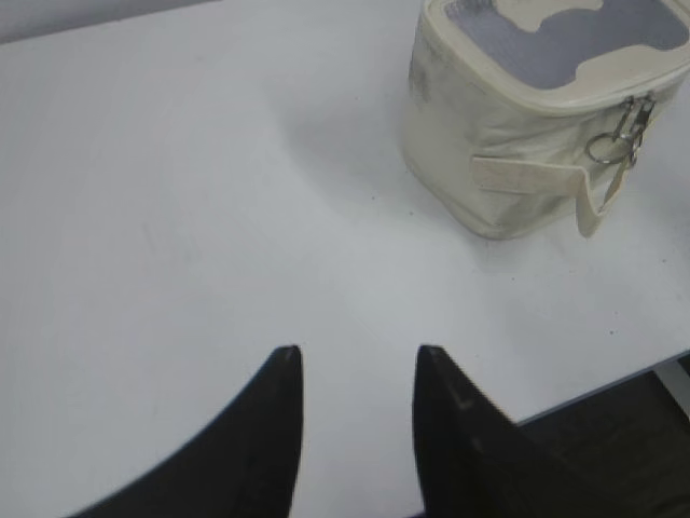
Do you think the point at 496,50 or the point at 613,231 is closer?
the point at 496,50

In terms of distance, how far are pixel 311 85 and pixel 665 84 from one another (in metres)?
0.332

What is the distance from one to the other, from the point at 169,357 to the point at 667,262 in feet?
1.247

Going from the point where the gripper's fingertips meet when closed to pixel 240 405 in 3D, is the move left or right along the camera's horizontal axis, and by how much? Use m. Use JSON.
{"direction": "left", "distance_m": 0.020}

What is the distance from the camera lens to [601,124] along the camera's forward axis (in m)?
0.348

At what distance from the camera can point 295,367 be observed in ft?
0.353

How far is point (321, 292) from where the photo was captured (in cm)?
40.2

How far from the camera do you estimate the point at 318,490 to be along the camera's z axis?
31.7cm

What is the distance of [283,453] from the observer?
3.72 inches

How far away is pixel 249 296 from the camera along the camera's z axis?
0.401m

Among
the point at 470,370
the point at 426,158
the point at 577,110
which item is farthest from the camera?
the point at 426,158

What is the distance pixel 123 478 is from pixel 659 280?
397mm

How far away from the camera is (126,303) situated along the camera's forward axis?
1.308ft

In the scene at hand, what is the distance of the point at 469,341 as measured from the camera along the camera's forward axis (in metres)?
0.376

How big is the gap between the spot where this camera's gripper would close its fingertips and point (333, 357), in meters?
0.254

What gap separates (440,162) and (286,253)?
0.140 metres

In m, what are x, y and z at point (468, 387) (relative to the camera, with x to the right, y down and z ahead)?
(0.023, 0.027, 0.097)

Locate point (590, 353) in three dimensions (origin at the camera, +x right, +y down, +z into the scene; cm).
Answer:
(16.9, 7.8, 36.9)

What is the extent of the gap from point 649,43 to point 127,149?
0.433 meters

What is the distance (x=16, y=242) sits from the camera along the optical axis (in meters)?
0.436

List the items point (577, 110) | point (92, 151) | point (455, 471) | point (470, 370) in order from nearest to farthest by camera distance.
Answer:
point (455, 471) < point (577, 110) < point (470, 370) < point (92, 151)

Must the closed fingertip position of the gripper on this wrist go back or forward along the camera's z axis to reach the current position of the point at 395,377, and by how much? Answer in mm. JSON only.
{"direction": "forward", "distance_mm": 240}

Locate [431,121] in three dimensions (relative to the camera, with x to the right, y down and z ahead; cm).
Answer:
(6.3, -8.7, 38.7)

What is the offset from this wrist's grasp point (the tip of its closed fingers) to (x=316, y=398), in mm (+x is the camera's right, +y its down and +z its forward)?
(-22, 69, 232)

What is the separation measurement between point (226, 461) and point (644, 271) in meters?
0.416

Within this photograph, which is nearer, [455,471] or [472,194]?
[455,471]

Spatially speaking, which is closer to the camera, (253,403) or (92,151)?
(253,403)
